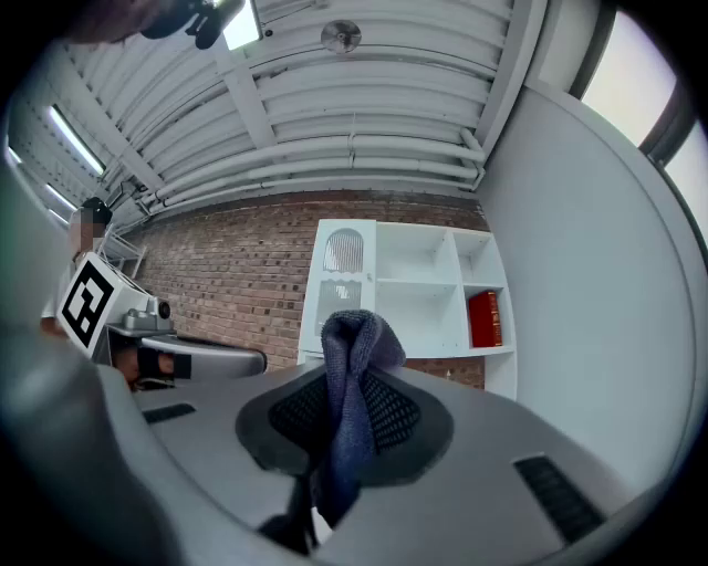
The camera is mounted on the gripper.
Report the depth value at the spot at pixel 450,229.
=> 32.3 inches
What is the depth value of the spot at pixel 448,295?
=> 30.8 inches
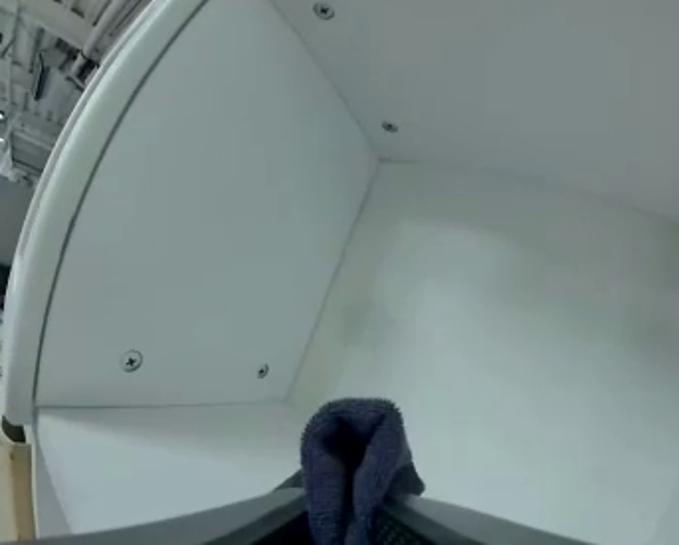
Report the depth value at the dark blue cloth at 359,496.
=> 3.0 inches
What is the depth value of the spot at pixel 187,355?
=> 8.1 inches
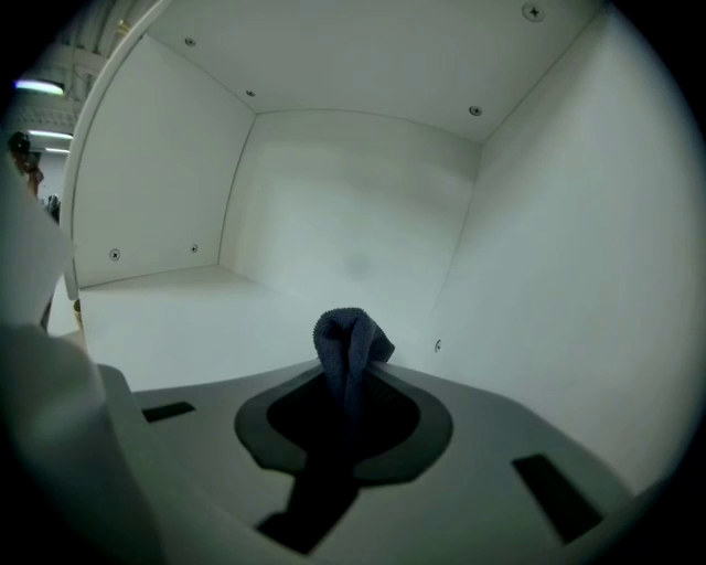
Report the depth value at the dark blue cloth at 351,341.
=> 3.7 inches
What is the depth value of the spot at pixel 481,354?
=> 3.8 inches
